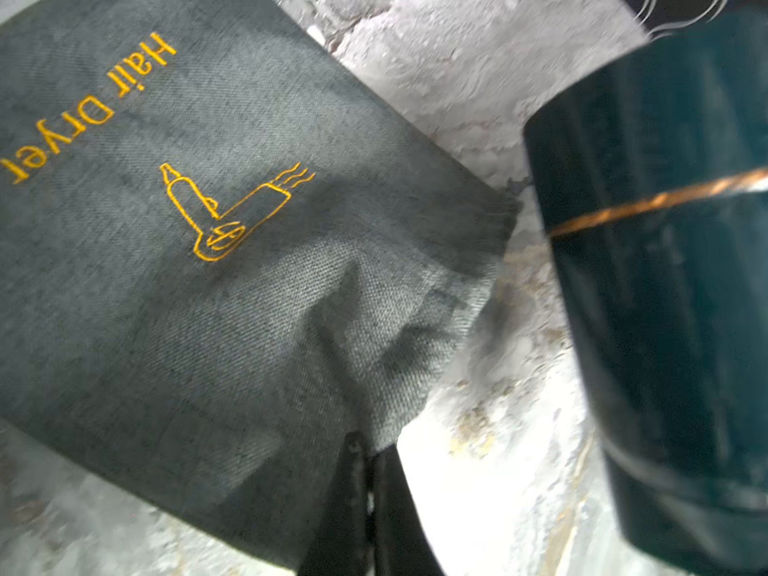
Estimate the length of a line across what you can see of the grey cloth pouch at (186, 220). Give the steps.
Actual size ≈ 21.7 cm
Edge pixels: (45, 442), (305, 35)
Size in the image = √((305 − 45)² + (442 − 35)²) = 483 px
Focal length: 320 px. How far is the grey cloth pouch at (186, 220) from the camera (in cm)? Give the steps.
Distance = focal length × actual size / size in the image = 320 × 21.7 / 483 = 14.4 cm
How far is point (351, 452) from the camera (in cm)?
8.4
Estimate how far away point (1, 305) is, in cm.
12.3
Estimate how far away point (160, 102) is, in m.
0.153
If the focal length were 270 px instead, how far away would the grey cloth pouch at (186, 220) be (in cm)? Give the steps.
Distance = focal length × actual size / size in the image = 270 × 21.7 / 483 = 12.1 cm
